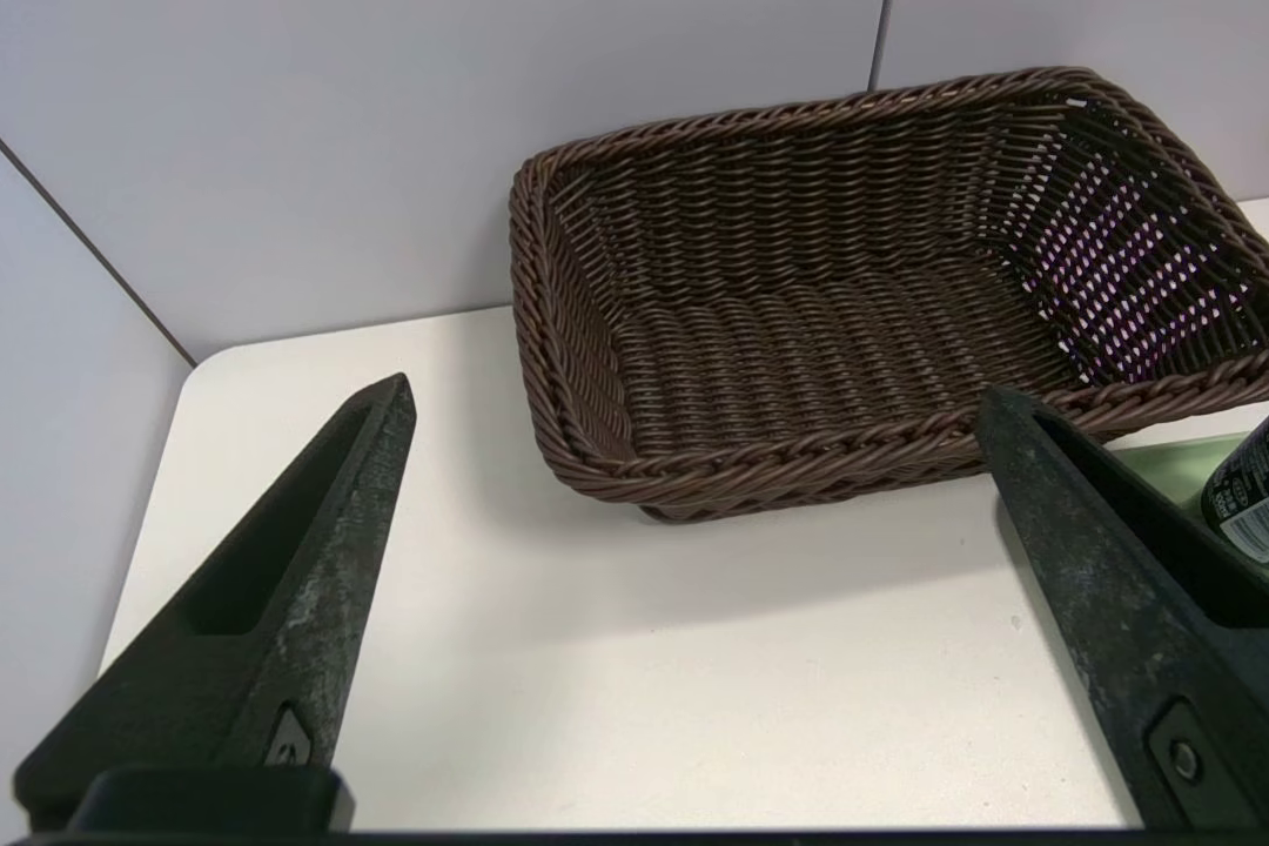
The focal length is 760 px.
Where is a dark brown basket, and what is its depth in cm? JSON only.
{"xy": [884, 295], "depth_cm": 41.8}
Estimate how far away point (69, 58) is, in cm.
31.6
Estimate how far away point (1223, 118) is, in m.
0.407
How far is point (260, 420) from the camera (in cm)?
42.4
